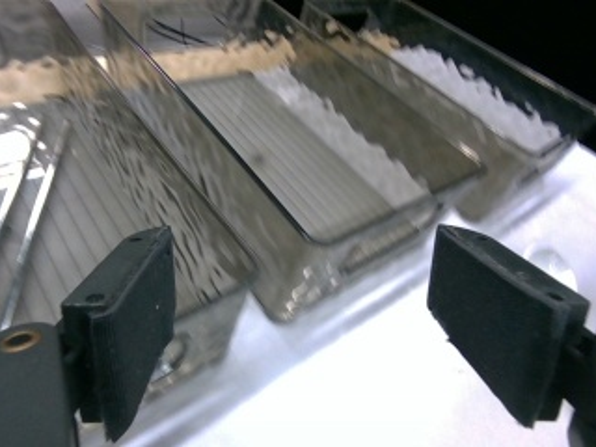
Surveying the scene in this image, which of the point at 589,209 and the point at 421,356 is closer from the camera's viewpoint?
the point at 421,356

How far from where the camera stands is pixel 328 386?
220 mm

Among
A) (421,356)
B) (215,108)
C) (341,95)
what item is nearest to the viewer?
(421,356)

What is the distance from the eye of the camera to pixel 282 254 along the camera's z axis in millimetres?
201

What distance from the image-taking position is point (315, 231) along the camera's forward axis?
29.2 centimetres

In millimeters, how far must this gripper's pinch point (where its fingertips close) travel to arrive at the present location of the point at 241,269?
67

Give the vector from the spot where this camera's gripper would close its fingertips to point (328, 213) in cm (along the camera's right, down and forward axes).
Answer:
(2.0, -1.5, 19.5)

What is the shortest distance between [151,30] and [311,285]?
0.855ft

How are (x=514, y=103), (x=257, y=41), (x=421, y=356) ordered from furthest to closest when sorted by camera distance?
1. (x=514, y=103)
2. (x=257, y=41)
3. (x=421, y=356)

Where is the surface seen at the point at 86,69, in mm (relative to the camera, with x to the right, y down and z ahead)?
(-135, -98, 248)

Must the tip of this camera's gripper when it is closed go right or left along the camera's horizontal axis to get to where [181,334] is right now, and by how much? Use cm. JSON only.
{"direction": "left", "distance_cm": 4.6}

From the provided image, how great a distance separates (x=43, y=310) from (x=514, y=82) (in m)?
0.460

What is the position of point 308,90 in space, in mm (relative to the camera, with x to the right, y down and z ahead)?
(9, -120, 367)

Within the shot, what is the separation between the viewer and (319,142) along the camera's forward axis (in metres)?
0.369

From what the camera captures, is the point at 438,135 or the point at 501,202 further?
the point at 501,202

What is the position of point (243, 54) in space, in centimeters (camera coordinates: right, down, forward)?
(-5.6, -17.1, 40.6)

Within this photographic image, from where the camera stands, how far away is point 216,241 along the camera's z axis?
0.184 metres

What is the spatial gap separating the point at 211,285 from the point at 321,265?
58 mm

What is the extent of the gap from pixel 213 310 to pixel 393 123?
216mm

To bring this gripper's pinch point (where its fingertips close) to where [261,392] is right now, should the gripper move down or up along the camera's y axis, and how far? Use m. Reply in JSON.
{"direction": "down", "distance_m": 0.079}

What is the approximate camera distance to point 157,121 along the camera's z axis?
27.5 cm

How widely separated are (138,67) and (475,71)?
0.357 m

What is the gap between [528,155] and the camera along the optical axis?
29.9 centimetres

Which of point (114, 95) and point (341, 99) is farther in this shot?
point (341, 99)

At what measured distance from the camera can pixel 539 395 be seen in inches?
2.87

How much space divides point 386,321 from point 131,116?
0.638 ft

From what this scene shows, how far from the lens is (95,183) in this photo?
26.5cm
